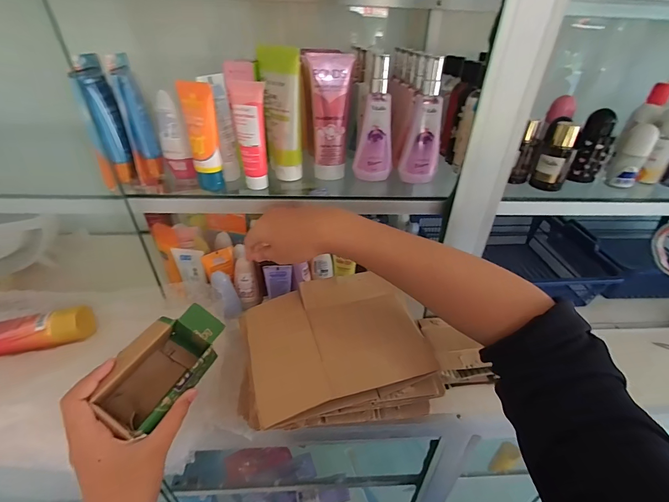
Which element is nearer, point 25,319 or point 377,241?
point 377,241

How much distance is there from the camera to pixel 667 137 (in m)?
0.480

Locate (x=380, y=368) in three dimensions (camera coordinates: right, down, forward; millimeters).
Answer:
(54, 136, 372)

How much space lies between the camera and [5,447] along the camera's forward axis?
0.355 metres

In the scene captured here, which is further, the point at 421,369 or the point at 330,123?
the point at 330,123

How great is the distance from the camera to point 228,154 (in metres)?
0.455

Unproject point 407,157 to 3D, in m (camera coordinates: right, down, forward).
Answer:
(0.104, -0.132, 0.466)

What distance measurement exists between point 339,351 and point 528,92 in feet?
1.149

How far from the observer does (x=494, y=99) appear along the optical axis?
34.9cm

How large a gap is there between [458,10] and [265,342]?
0.590 m

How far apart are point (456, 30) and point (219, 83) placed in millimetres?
404

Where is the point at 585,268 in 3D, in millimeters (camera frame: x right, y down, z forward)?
(556, 40, 707)

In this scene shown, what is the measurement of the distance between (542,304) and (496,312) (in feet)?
0.176

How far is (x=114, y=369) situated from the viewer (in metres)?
0.323

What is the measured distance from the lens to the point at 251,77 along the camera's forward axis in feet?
1.481

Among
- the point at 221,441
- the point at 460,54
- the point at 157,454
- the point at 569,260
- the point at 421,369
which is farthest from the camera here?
the point at 569,260

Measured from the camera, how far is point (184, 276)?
0.567 m

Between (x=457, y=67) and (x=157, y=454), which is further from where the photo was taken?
(x=457, y=67)

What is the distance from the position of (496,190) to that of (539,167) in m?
0.125

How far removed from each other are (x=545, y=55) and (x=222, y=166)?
386 mm

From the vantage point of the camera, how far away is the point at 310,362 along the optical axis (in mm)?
365

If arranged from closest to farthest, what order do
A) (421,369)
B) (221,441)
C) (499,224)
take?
1. (421,369)
2. (221,441)
3. (499,224)

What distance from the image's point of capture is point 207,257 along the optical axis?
54.7cm
